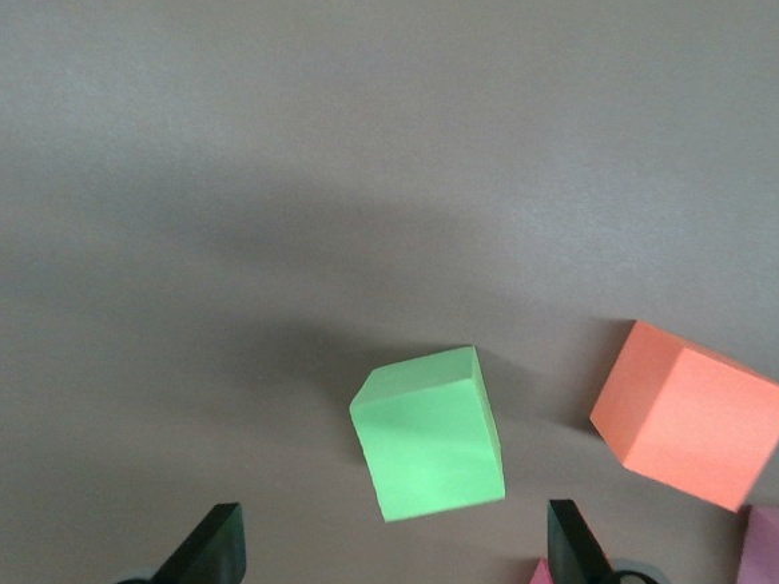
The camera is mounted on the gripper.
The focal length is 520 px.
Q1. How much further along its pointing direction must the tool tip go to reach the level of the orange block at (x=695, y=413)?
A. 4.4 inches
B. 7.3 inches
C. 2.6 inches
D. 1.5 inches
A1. C

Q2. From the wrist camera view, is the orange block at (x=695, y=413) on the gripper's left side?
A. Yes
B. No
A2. B

